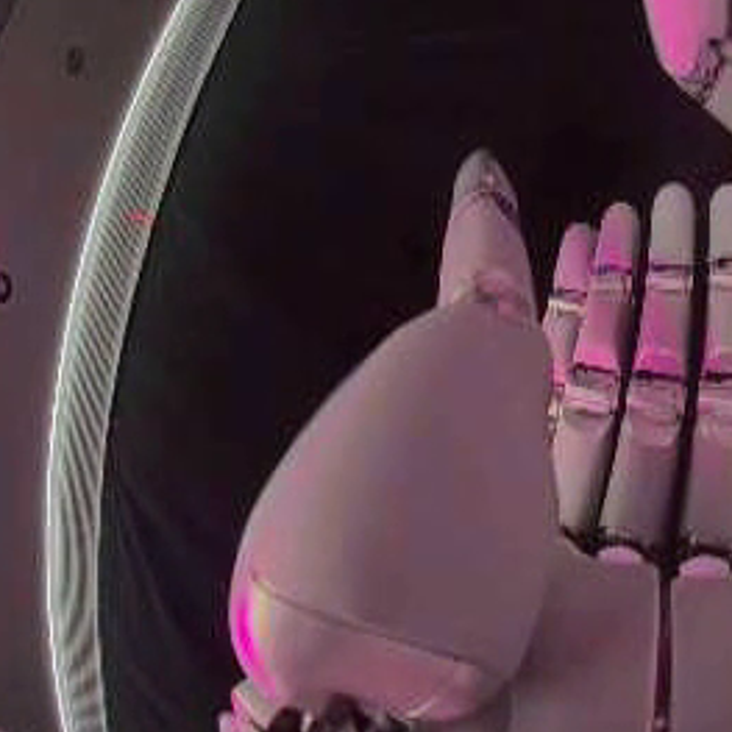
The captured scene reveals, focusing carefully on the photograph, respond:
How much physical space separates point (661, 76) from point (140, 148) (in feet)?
5.220

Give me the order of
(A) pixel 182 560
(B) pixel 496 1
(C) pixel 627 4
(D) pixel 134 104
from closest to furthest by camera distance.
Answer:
(C) pixel 627 4, (B) pixel 496 1, (A) pixel 182 560, (D) pixel 134 104

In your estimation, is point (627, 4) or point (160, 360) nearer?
point (627, 4)

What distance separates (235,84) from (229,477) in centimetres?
101.3

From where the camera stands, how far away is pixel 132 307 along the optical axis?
1240 mm

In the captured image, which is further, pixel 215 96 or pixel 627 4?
pixel 215 96

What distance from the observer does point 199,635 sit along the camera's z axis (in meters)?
0.882

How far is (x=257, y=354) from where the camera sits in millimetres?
866

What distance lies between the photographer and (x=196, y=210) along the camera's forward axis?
111.1cm

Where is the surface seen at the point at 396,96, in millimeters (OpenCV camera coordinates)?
(51, -487, 770)

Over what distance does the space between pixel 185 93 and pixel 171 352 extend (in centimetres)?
83.4

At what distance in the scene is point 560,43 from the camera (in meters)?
0.577

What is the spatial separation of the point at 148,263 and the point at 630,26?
1495mm

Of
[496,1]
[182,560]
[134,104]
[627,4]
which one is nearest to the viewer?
[627,4]

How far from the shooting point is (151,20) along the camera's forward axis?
1162 millimetres

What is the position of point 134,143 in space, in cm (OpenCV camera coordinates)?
(-89.0, -60.6, 119.7)

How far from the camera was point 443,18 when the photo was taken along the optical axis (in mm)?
738

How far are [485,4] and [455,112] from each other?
27.4 cm

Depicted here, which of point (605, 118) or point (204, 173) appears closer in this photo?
point (605, 118)

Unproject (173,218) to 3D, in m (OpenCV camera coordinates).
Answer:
(-0.662, -0.369, 1.178)

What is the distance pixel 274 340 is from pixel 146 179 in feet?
2.862

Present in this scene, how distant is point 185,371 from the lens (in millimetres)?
1008

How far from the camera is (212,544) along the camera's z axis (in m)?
0.878
